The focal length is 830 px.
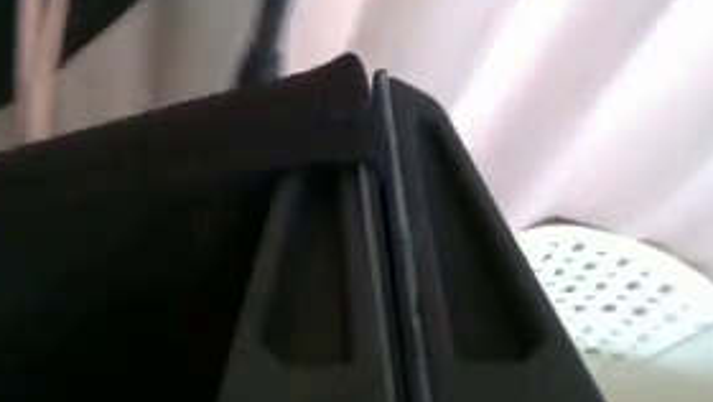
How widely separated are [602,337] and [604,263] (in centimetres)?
15.9

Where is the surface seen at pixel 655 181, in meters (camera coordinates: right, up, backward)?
(0.389, 0.027, -1.102)

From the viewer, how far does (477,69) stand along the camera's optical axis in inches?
33.00

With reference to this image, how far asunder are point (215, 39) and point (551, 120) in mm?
400

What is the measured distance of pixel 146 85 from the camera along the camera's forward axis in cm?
93.9

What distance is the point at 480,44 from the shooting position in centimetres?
81.4

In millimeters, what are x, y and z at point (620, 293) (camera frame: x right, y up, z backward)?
(404, -140, -1308)

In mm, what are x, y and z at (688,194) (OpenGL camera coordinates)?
(440, 10, -1126)

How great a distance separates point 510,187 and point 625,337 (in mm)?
414

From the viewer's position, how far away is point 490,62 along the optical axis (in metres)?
0.835

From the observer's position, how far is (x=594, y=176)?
1105 millimetres

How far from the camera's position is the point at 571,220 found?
1211mm

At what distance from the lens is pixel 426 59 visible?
0.862m

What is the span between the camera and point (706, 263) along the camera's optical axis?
4.170ft

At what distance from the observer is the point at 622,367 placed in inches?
53.83
